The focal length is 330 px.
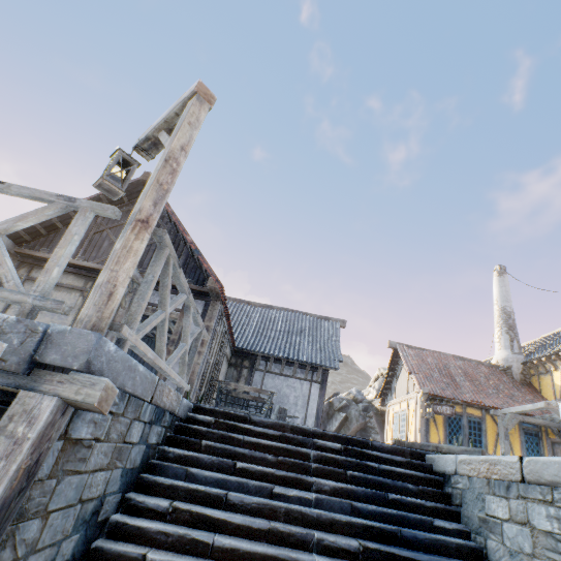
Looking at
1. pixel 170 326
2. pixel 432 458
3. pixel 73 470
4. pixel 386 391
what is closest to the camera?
pixel 73 470

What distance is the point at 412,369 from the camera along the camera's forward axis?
14.8 m

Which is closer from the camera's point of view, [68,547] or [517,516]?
[68,547]

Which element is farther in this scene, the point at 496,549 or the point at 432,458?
the point at 432,458

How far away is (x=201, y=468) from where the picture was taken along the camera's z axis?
4.66 m

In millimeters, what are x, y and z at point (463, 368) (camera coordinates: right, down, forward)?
(9198, 4455, 16032)

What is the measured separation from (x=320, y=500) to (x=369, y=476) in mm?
1026

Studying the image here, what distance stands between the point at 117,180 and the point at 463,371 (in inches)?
667

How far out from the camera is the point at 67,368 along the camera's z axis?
237 centimetres

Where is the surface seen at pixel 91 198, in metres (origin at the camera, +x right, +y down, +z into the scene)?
(-5.20, -2.21, 9.47)

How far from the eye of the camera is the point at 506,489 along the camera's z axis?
3.83 m

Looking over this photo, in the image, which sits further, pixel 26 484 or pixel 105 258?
pixel 105 258

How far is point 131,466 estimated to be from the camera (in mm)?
3879

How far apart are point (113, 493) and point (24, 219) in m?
2.88

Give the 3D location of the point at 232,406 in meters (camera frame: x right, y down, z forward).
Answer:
(-1.67, 4.52, 11.61)

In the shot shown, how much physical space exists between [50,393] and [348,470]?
4581mm

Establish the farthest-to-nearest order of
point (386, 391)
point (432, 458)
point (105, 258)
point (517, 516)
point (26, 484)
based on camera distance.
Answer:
point (386, 391) > point (105, 258) > point (432, 458) > point (517, 516) > point (26, 484)

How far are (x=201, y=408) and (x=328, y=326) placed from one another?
10545 millimetres

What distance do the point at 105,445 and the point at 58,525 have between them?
657 millimetres

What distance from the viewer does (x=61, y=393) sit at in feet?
7.50

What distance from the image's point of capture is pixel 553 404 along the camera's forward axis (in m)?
10.9

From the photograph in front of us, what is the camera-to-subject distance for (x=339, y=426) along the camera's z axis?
2128cm

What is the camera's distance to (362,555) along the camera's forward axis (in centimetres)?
368
